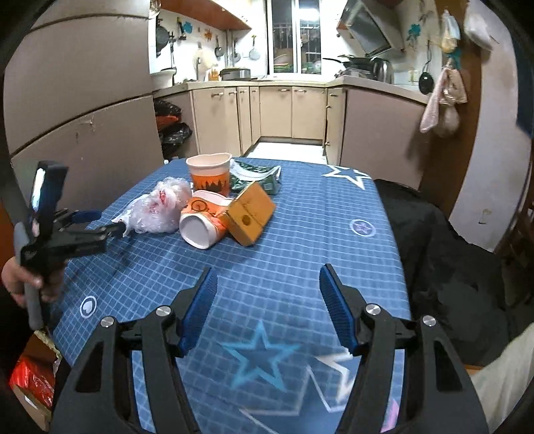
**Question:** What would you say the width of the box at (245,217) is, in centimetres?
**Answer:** 5.6

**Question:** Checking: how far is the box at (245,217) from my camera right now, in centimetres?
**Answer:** 26.5

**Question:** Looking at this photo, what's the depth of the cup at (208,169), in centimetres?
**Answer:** 29.6

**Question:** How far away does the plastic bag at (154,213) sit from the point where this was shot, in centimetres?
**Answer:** 26.6

